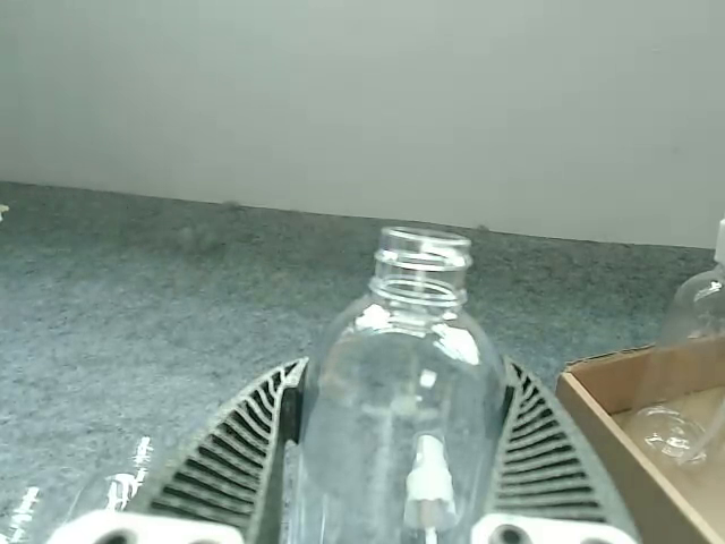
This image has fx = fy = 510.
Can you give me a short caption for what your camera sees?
A clear, open-topped bottle between the two ribbed fingers of a gripper.
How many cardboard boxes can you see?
I can see one cardboard box.
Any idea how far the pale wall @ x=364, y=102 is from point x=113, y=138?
26.7 centimetres
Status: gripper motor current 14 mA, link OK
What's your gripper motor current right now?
My gripper motor current is 14 mA.
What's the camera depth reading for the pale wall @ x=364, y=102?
44.0 centimetres
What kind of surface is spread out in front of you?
It's a mottled grey surface that looks like carpet or felt.
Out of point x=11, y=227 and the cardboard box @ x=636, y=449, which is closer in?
the cardboard box @ x=636, y=449
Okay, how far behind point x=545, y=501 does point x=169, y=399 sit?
20.5 centimetres
